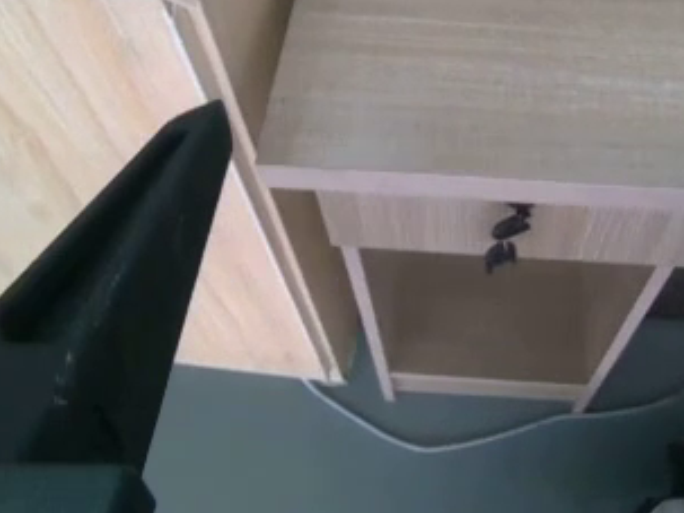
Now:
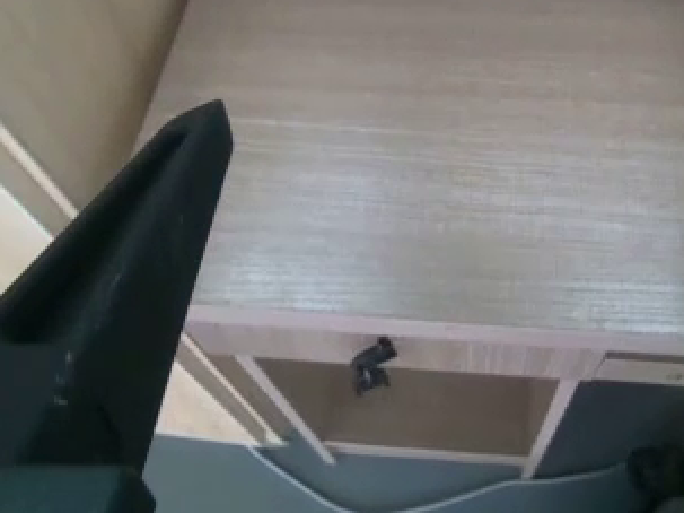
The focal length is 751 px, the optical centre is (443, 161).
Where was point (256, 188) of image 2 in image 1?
[400, 74]
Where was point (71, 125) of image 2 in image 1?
[235, 13]
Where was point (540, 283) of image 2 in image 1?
[666, 152]
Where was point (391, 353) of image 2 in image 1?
[524, 225]
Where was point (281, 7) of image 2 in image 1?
out of view
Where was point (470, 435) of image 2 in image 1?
[530, 365]
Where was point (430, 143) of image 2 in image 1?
[553, 38]
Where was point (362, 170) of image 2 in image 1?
[495, 60]
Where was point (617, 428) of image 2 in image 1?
[663, 366]
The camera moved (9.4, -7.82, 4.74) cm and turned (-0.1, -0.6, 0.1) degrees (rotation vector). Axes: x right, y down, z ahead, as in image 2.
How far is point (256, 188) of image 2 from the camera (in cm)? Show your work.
Same point in image 1: (400, 74)
Lens distortion: small
Without the rotation = (400, 74) rotated by (0.1, 0.6, -0.1) degrees = (408, 73)
Disparity in x = 408 - 256 = 152 px
Pixels from centre = 408 - 443 = -35 px
Depth = (focal length * move right - pixels from centre * move ahead) / disparity = (751 * 9.4 - (-35) * 4.74) / 152 = (7059.4 - (-165.9)) / 152 = 7225.3 / 152 = 47.5 cm
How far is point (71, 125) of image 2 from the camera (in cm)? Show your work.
Same point in image 1: (235, 13)
Lens distortion: small
Without the rotation = (235, 13) rotated by (0.1, 0.6, -0.1) degrees = (243, 12)
Disparity in x = 243 - 71 = 172 px
Pixels from centre = 243 - 443 = -200 px
Depth = (focal length * move right - pixels from centre * move ahead) / disparity = (751 * 9.4 - (-200) * 4.74) / 172 = (7059.4 - (-948)) / 172 = 8007.4 / 172 = 46.6 cm
